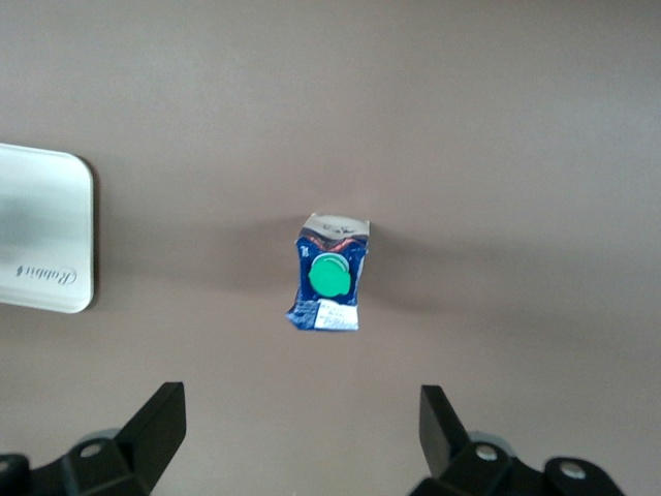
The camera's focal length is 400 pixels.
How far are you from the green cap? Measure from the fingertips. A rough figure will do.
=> About 183 millimeters.
